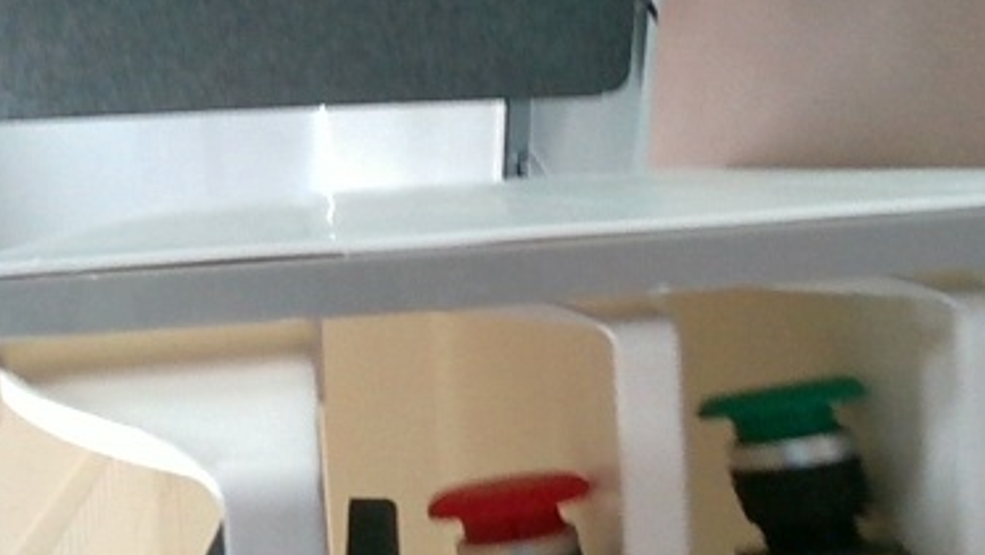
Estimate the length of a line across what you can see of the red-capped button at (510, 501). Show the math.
Physical size ≈ 1.5 cm
Endpoints: (505, 476), (518, 541)
Apparent size = sqrt((518 - 505)^2 + (541 - 476)^2) = 66 px
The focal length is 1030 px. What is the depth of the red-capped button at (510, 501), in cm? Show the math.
Distance = focal length * physical size / apparent size = 1030 * 1.5 / 66 = 23.4 cm
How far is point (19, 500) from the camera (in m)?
0.21
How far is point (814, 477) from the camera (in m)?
0.23
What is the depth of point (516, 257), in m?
0.17
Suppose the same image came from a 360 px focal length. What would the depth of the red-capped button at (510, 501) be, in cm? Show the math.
Distance = focal length * physical size / apparent size = 360 * 1.5 / 66 = 8.2 cm
